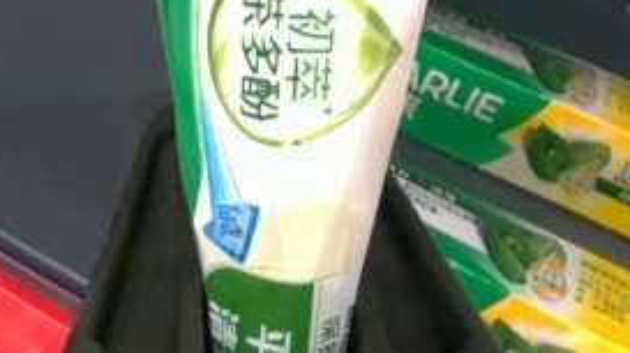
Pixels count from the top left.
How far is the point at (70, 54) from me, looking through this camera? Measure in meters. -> Its depth is about 0.313 meters.
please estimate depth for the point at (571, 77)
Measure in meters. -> Looks like 0.308 meters.
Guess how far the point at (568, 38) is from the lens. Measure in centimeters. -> Roughly 41.3 centimeters from the viewpoint.
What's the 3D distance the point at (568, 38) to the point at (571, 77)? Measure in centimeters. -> Somewhere around 11.4 centimeters.
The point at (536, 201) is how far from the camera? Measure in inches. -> 13.1 inches, roughly.
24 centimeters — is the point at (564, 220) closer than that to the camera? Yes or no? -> no
